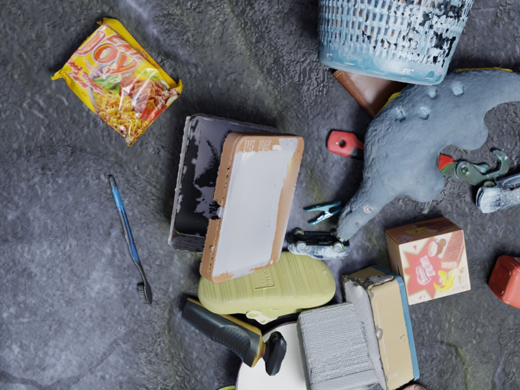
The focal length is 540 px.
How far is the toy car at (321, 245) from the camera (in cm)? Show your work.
Opposite edges: (286, 242), (349, 246)
Real size across the view ≈ 9.0 cm
Size in pixels = √((349 − 286)² + (246 − 242)²) = 63 px
Depth = focal length × real size / size in pixels = 540 × 9.0 / 63 = 77.1 cm
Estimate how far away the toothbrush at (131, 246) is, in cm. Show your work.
Opposite edges: (107, 176), (149, 304)
Real size across the view ≈ 18.5 cm
Size in pixels = √((149 − 107)² + (304 − 176)²) = 135 px
Depth = focal length × real size / size in pixels = 540 × 18.5 / 135 = 74.0 cm
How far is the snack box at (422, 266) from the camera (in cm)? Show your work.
Opposite edges: (421, 221), (438, 298)
Real size across the view ≈ 11.4 cm
Size in pixels = √((438 − 421)² + (298 − 221)²) = 79 px
Depth = focal length × real size / size in pixels = 540 × 11.4 / 79 = 77.9 cm
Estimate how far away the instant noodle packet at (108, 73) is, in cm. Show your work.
Opposite edges: (78, 47), (158, 116)
Real size across the view ≈ 13.3 cm
Size in pixels = √((158 − 78)² + (116 − 47)²) = 106 px
Depth = focal length × real size / size in pixels = 540 × 13.3 / 106 = 67.8 cm
